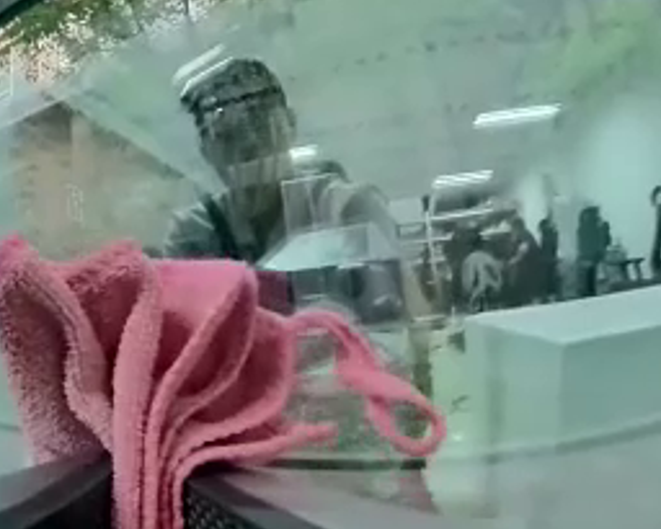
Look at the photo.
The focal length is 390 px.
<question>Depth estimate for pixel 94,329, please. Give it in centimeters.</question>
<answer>8.6 centimeters</answer>
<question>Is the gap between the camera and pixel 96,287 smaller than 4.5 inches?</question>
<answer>yes</answer>
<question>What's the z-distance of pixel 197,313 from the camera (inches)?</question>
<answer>3.9 inches</answer>
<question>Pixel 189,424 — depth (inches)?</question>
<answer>3.6 inches</answer>
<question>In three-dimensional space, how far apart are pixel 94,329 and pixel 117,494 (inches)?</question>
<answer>1.7 inches</answer>
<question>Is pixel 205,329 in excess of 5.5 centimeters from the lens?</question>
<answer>yes</answer>
